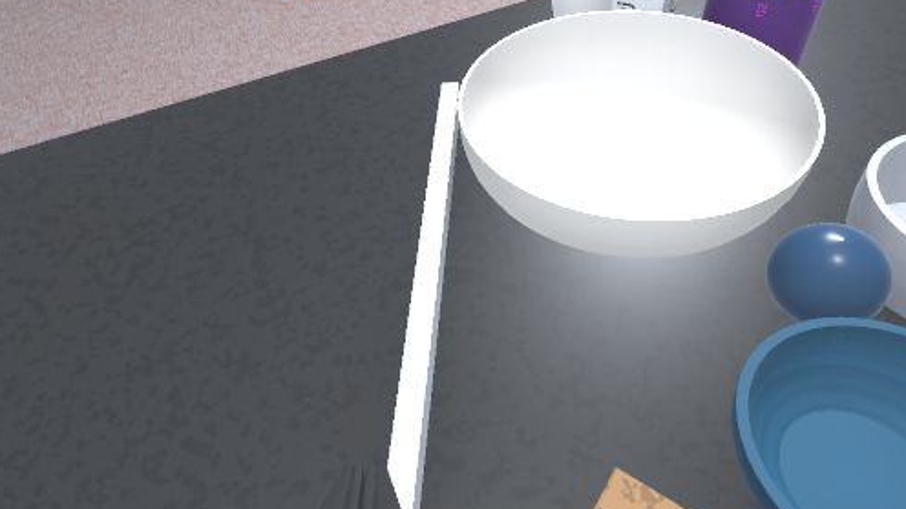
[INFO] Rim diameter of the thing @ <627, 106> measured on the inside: 5.8 inches
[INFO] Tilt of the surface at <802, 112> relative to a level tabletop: 85°
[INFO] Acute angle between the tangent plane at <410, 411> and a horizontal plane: 0°
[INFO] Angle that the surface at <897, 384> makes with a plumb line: 38°
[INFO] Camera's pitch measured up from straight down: 40°
